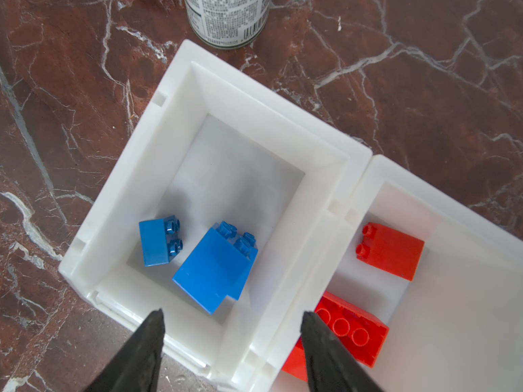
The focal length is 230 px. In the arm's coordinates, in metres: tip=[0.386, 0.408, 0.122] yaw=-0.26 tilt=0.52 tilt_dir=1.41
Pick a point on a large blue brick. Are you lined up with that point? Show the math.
Large blue brick: pixel (215, 267)
Going straight down, the gripper lands at: (231, 284)
Error right in the image: about -0.010 m
Error up in the image: about 0.009 m
Image right, in the arm's axes = (cos(yaw), sin(yaw)) = (cos(-0.26), sin(-0.26)) = (0.966, -0.257)
Image up, in the arm's axes = (-sin(yaw), cos(yaw)) = (0.257, 0.966)
Move = error right * image right + error up * image up = -0.010 * (0.966, -0.257) + 0.009 * (0.257, 0.966) = (-0.007, 0.011) m
New position = tip + move = (0.386, 0.408) + (-0.007, 0.011) = (0.379, 0.419) m
Distance to move = sqrt((-0.007)^2 + 0.011^2) = 0.013 m
Lined up (within 0.02 m)? 0.013 < 0.02, so yes
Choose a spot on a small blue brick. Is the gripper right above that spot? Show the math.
Small blue brick: pixel (155, 243)
Going straight down, the gripper lands at: (231, 284)
Error right in the image: about -0.058 m
Error up in the image: about 0.018 m
Image right, in the arm's axes = (cos(yaw), sin(yaw)) = (cos(-0.26), sin(-0.26)) = (0.966, -0.257)
Image up, in the arm's axes = (-sin(yaw), cos(yaw)) = (0.257, 0.966)
Move = error right * image right + error up * image up = -0.058 * (0.966, -0.257) + 0.018 * (0.257, 0.966) = (-0.051, 0.032) m
New position = tip + move = (0.386, 0.408) + (-0.051, 0.032) = (0.335, 0.440) m
Distance to move = sqrt((-0.051)^2 + 0.032^2) = 0.060 m
Lined up (within 0.02 m)? 0.060 >= 0.02, so no
